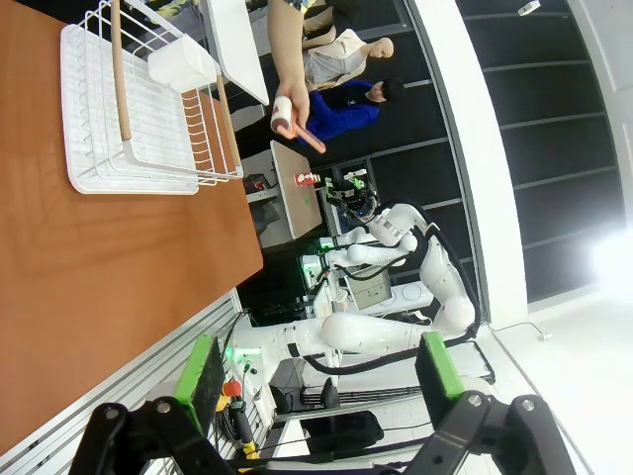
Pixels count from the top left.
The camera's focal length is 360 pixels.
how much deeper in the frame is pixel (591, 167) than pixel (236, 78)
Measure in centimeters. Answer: 210
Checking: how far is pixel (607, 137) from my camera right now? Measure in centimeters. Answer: 317
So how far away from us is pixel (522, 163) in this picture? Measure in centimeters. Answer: 341
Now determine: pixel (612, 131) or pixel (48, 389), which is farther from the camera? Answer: pixel (612, 131)
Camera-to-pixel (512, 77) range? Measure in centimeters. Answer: 322
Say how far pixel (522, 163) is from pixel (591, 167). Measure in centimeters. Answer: 101
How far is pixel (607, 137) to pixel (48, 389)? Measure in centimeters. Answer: 500
